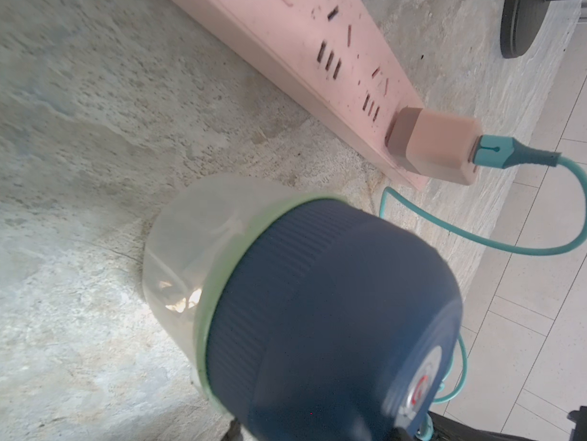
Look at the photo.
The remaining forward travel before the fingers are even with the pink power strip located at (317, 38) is 9.0 centimetres.
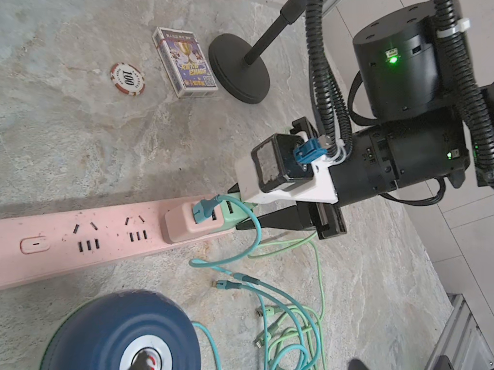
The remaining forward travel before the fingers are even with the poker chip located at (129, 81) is 32.2 centimetres.
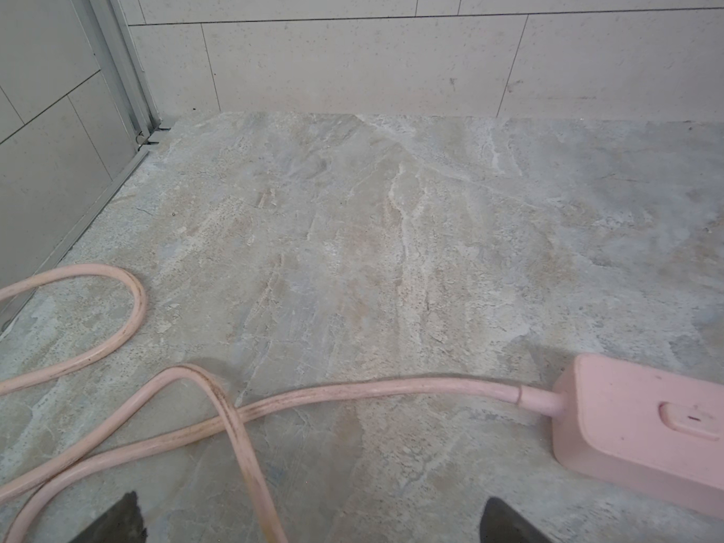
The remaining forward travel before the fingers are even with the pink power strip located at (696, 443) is 3.7 centimetres.
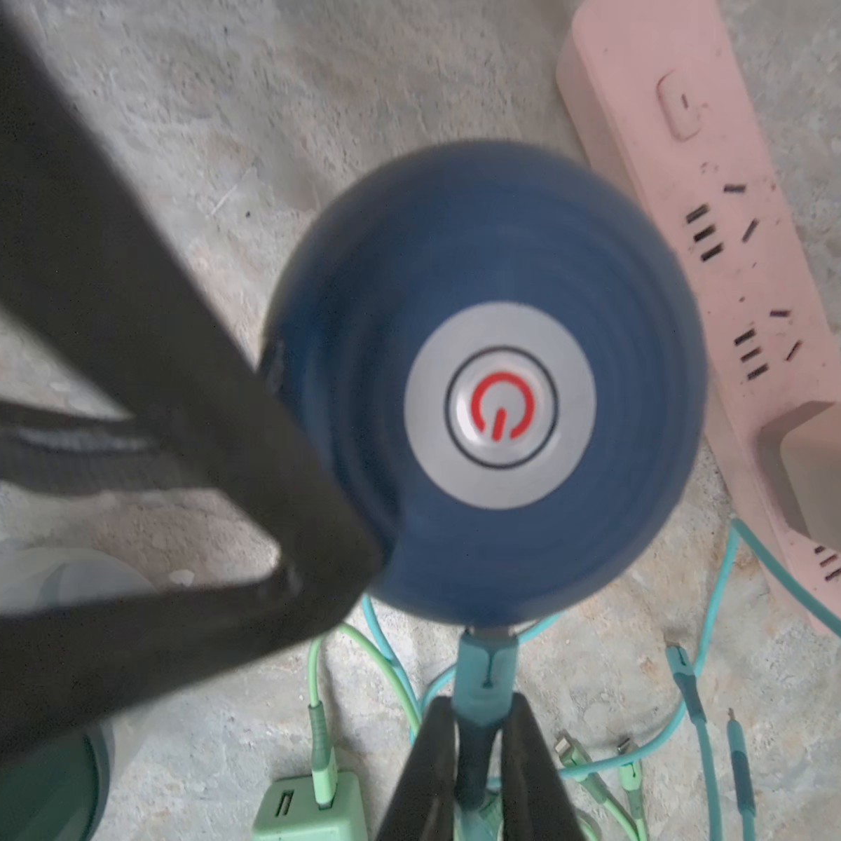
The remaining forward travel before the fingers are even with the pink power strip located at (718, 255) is 10.7 centimetres.
